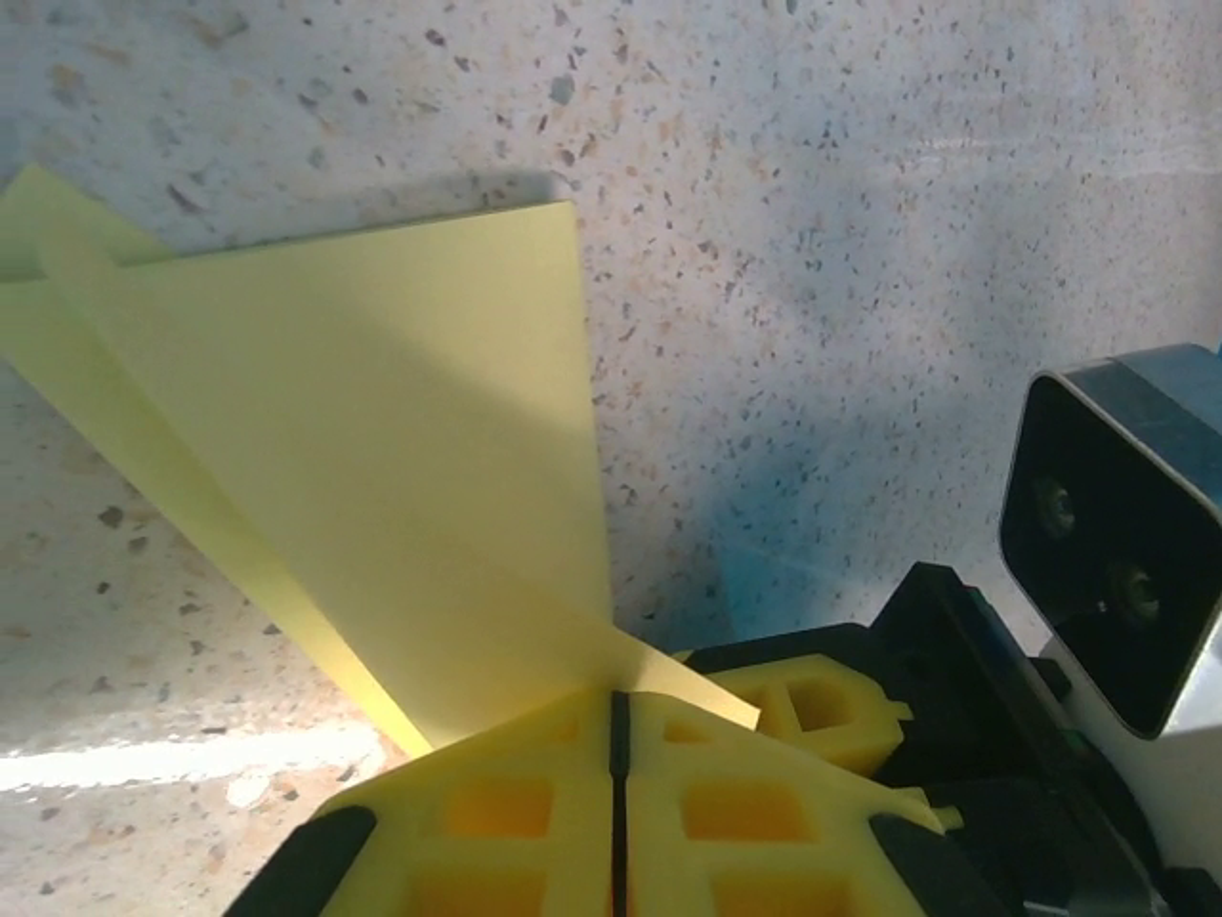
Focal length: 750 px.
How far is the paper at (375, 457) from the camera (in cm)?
11.0
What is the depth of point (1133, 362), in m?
0.11
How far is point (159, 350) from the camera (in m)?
0.08
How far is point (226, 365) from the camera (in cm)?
8.8
